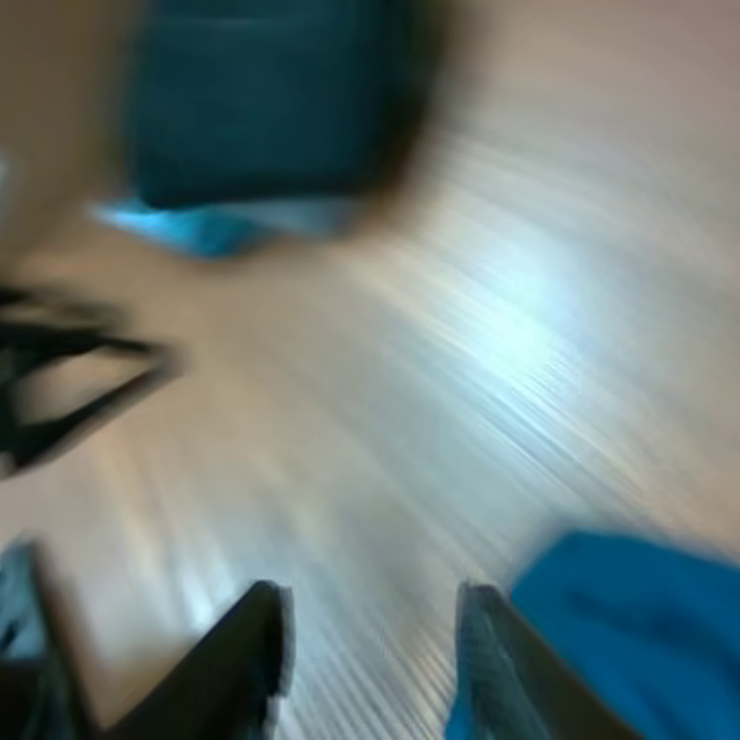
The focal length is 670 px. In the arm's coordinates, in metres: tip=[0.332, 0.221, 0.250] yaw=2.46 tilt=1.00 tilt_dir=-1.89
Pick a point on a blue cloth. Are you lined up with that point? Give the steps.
Blue cloth: pixel (720, 654)
Going straight down, the gripper lands at: (657, 683)
Error right in the image ≈ 0.029 m
Error up in the image ≈ 0.012 m
Image right, in the arm's axes = (cos(yaw), sin(yaw)) = (cos(2.46), sin(2.46)) = (-0.777, 0.630)
Image up, in the arm's axes = (-sin(yaw), cos(yaw)) = (-0.630, -0.777)
Move = error right × image right + error up × image up = 0.029 × (-0.777, 0.630) + 0.012 × (-0.630, -0.777) = (-0.030, 0.009) m
New position = tip + move = (0.332, 0.221) + (-0.030, 0.009) = (0.302, 0.230) m
Length of the move = √((-0.030)² + 0.009²) = 0.031 m
Lined up (within 0.02 m)? 0.031 ≥ 0.02, so no
